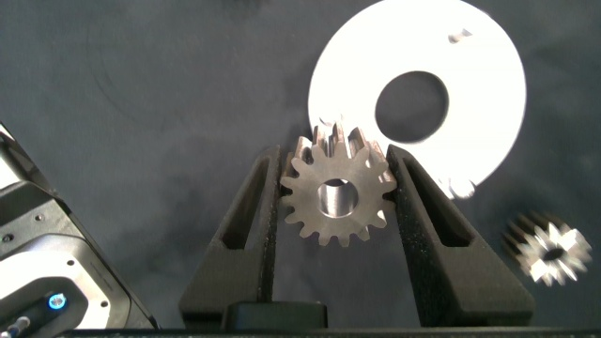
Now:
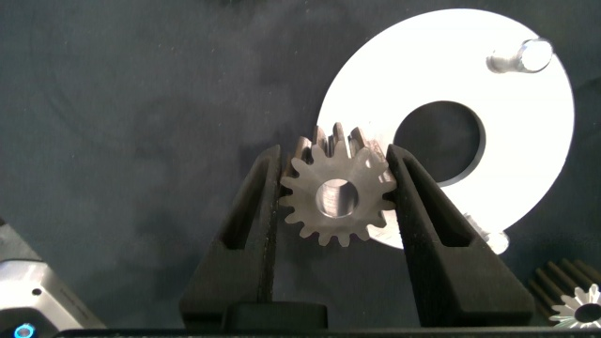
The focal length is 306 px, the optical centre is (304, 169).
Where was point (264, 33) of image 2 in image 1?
[267, 21]
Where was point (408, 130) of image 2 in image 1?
[385, 100]
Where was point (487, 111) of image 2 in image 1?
[450, 76]
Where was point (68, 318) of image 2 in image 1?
[96, 289]
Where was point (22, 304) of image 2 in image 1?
[57, 274]
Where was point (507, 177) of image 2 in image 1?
[472, 134]
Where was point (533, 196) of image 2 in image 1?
[496, 150]
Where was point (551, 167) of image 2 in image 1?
[508, 123]
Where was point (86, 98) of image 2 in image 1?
[126, 79]
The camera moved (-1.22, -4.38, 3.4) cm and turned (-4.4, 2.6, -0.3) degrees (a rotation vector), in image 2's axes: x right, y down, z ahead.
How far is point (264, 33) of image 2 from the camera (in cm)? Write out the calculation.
Same point in image 1: (267, 21)
Lens distortion: small
With the camera's turn undone = (267, 21) rotated by (4.4, -2.6, 0.3) degrees = (252, -11)
Shift in y = -11 − 33 = -44 px
Pixels from centre = -11 − 169 = -180 px
Depth = (focal length × move down − pixels from centre × move ahead) / shift = (306 × (-4.38) − (-180) × 3.4) / (-44) = (-1340.28 − (-612)) / (-44) = -728.28 / (-44) = 16.6 cm
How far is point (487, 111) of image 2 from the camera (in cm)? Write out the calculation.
Same point in image 1: (450, 76)
Lens distortion: small
With the camera's turn undone = (450, 76) rotated by (4.4, -2.6, 0.3) degrees = (437, 53)
Shift in y = 53 − 111 = -58 px
Pixels from centre = 53 − 169 = -116 px
Depth = (focal length × move down − pixels from centre × move ahead) / shift = (306 × (-4.38) − (-116) × 3.4) / (-58) = (-1340.28 − (-394.4)) / (-58) = -945.88 / (-58) = 16.3 cm
